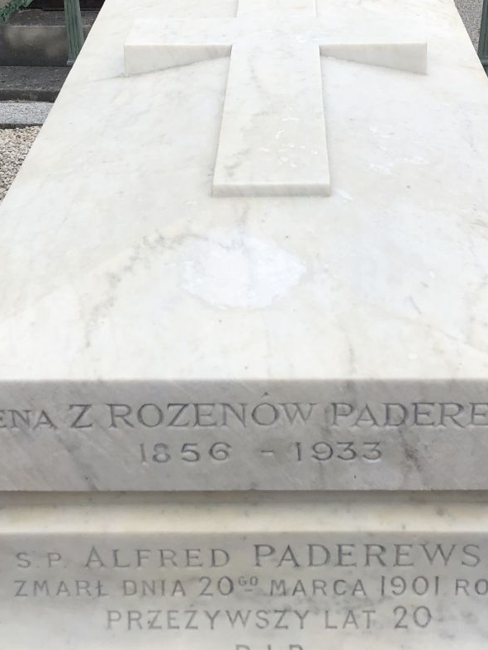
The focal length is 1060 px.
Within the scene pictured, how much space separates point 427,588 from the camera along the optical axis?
2.28m

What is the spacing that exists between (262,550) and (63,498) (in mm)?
425

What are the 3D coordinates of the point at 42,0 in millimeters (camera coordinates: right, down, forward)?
(-1309, -2101, 6750)

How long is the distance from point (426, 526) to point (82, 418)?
2.37ft

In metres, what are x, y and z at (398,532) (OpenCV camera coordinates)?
(0.31, 0.42, 2.19)

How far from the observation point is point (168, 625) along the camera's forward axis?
233 centimetres

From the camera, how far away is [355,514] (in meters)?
2.21

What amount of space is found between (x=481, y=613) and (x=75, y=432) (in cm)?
94

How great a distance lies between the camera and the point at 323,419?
205cm

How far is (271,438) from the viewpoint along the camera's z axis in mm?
2081

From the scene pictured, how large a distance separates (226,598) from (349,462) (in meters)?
0.44

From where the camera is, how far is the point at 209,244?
7.52 feet

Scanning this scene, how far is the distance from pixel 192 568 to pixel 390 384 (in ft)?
2.02

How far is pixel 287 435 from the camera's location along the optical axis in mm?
2076

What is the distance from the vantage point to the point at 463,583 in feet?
7.44

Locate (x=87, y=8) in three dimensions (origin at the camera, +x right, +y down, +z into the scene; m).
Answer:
(-1.02, -2.06, 6.80)

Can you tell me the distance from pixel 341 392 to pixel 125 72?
1610 mm

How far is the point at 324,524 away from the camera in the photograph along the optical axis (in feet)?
7.23
